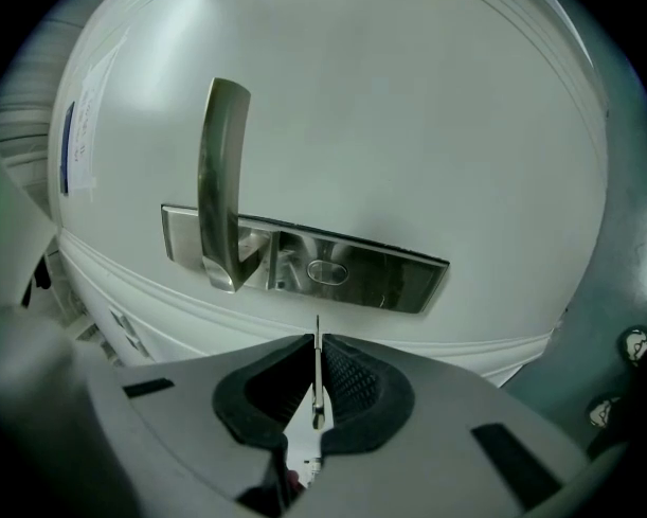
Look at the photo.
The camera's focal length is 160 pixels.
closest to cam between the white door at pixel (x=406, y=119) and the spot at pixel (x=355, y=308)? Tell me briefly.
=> The white door at pixel (x=406, y=119) is the nearer one.
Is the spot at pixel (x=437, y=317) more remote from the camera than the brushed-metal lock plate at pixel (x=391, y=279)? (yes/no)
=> yes
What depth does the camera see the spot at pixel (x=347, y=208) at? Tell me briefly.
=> I'd estimate 12.8 cm.
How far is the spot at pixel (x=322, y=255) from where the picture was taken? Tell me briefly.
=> That's 13.8 cm.
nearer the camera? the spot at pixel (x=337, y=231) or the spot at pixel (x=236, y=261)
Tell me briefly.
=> The spot at pixel (x=236, y=261), I think.
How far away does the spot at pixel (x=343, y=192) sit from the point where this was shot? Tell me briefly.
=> It's 12.3 cm away.
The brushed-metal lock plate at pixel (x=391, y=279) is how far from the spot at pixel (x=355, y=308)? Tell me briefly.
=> About 5.5 cm, straight-line.
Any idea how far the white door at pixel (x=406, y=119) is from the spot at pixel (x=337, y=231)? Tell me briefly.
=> I'd say 11.1 cm.
